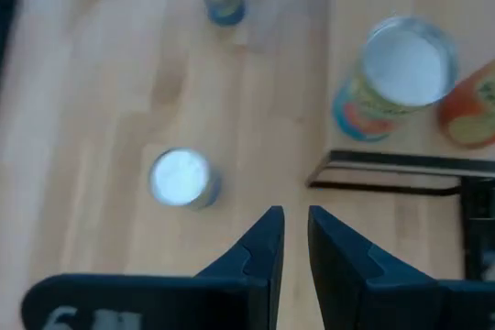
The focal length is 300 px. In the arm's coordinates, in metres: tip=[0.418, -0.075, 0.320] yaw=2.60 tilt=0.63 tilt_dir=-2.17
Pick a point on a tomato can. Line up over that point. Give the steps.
Tomato can: pixel (403, 74)
Going straight down, the gripper lands at: (265, 245)
Offset right in the image ~ 0.091 m
Offset up in the image ~ 0.109 m
Image right, in the arm's axes = (cos(yaw), sin(yaw)) = (cos(2.60), sin(2.60)) = (-0.857, 0.516)
Image up, in the arm's axes = (-sin(yaw), cos(yaw)) = (-0.516, -0.857)
Move = offset right * image right + offset up * image up = 0.091 * (-0.857, 0.516) + 0.109 * (-0.516, -0.857) = (-0.134, -0.046) m
New position = tip + move = (0.418, -0.075) + (-0.134, -0.046) = (0.284, -0.121) m
Length of the move = sqrt((-0.134)**2 + (-0.046)**2) = 0.142 m
Lined up already (within 0.02 m)? 0.142 >= 0.02, so no
